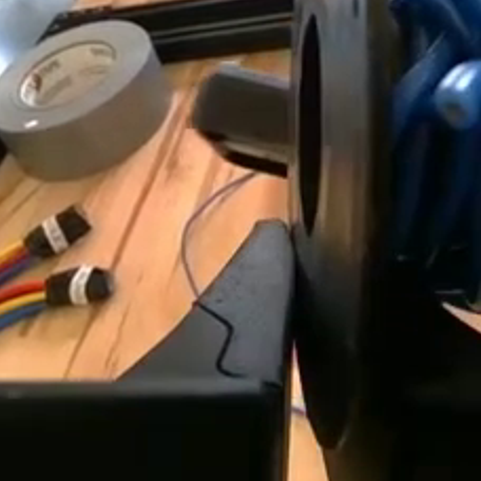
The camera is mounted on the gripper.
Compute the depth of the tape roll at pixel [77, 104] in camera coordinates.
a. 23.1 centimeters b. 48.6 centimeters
b. 48.6 centimeters
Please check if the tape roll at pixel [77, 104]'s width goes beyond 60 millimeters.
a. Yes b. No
a. Yes
